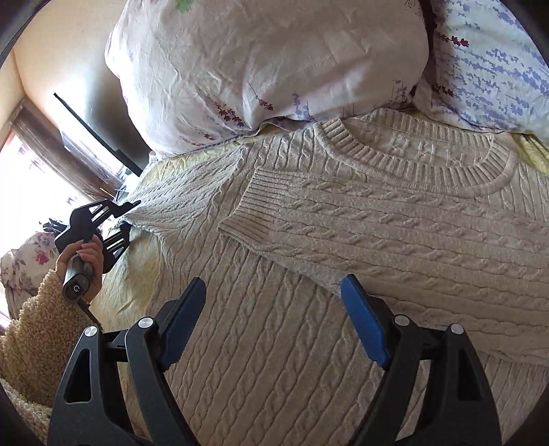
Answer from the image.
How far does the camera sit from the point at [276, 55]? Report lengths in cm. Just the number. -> 14.9
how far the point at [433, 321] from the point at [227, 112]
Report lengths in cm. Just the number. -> 29.1
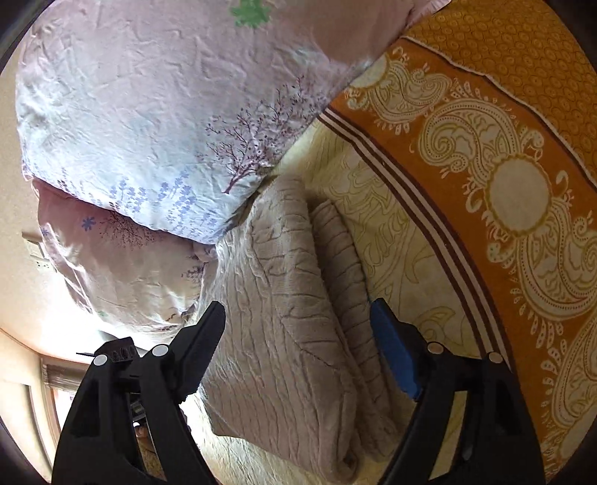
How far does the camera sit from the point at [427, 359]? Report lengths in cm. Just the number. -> 6.7
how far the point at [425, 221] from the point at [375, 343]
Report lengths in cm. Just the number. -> 7.8
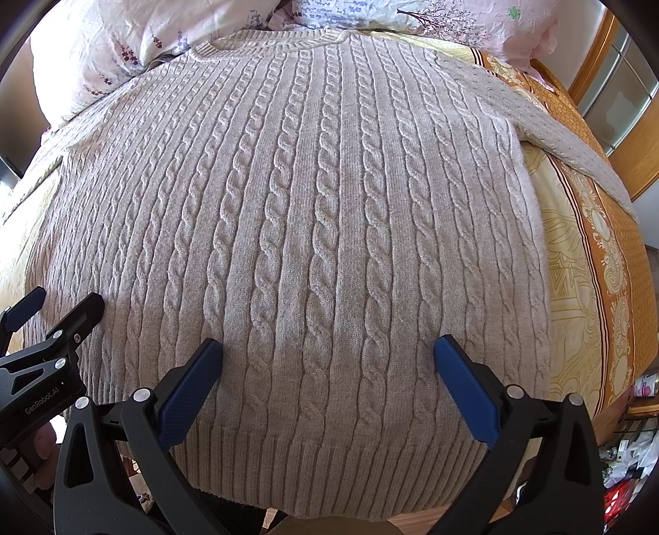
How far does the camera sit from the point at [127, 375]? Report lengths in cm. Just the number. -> 9.0
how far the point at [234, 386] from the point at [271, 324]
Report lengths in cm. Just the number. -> 3.3
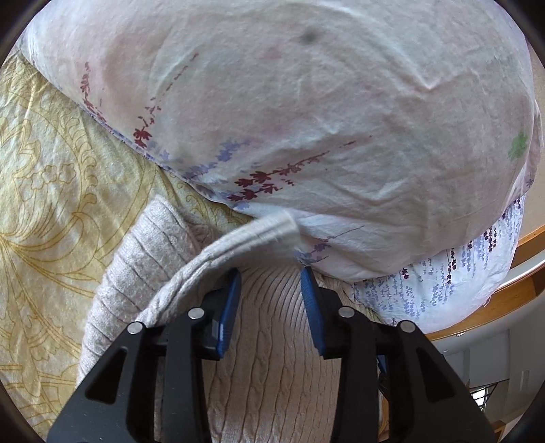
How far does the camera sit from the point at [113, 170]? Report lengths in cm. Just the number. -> 9.4
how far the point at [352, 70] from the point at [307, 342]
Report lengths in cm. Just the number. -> 19.8
